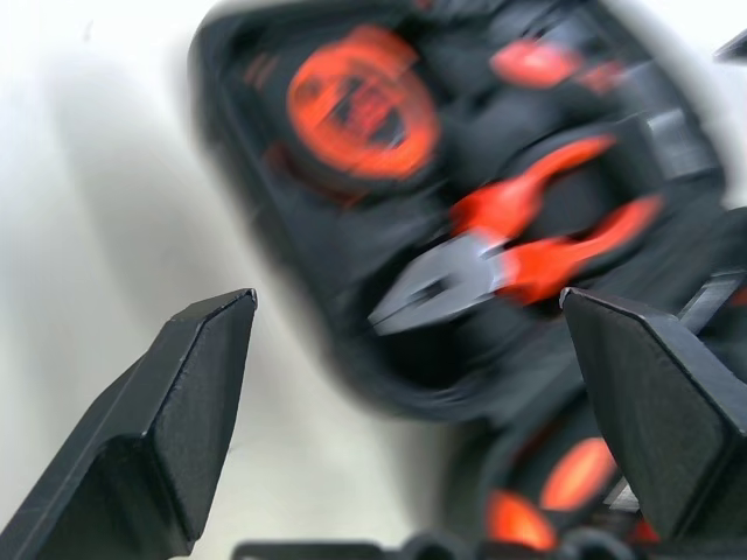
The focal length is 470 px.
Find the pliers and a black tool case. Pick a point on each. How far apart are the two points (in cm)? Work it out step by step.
Pliers: pixel (470, 268), depth ≈ 13.4 cm
Black tool case: pixel (502, 361), depth ≈ 13.0 cm
Offset in the image plane ≈ 2.7 cm
Depth offset = 13.4 − 13.0 = 0.4 cm
Straight-line distance = √(offset in the image plane² + depth offset²) = √(2.7² + 0.4²) = 2.7 cm
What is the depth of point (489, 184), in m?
0.156
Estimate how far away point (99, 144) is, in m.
0.136
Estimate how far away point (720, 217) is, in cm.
18.6
